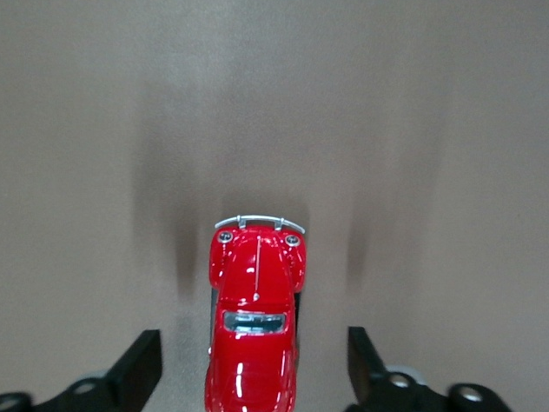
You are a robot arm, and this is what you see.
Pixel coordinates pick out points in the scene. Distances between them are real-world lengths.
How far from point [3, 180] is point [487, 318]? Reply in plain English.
The distance is about 10.1 inches.
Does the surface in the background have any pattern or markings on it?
It is mostly plain grey-beige, with soft, dark shadowy streaks.
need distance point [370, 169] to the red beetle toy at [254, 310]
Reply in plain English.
I get 3.5 inches.
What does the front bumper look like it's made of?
Shiny silver metal or chrome-look plastic
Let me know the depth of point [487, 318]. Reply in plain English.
About 7.1 inches from the camera.
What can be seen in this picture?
A red toy car and two black gripper fingers are in view over a plain grey-beige surface.
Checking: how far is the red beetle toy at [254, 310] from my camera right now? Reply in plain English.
5.5 inches or so.
